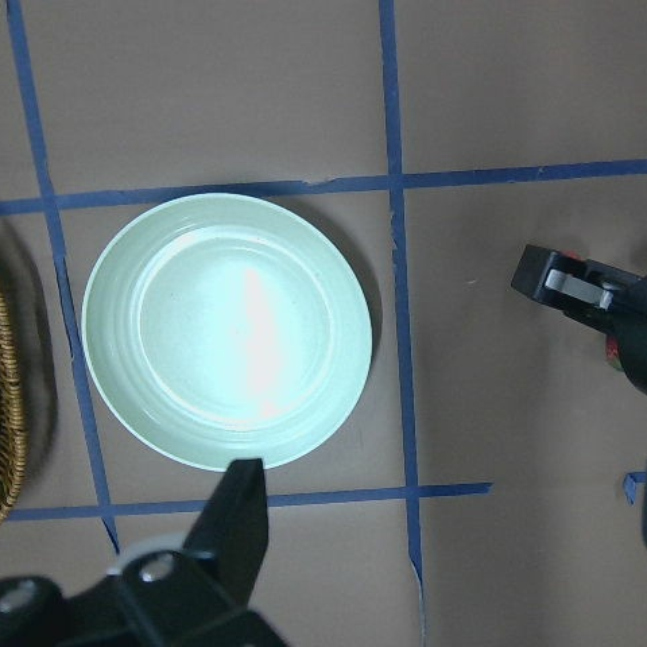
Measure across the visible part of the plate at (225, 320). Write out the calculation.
Real size ≈ 19.8 cm
Edges: (83, 339), (370, 323)
Apparent size = √((370 - 83)² + (339 - 323)²) = 287 px
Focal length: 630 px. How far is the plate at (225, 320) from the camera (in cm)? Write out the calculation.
Depth = focal length · real size / apparent size = 630 · 19.8 / 287 = 43.5 cm
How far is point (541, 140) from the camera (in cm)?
42.9
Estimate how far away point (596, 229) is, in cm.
44.5
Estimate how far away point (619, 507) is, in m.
0.500
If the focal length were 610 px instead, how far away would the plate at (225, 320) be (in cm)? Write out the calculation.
Depth = focal length · real size / apparent size = 610 · 19.8 / 287 = 42.1 cm
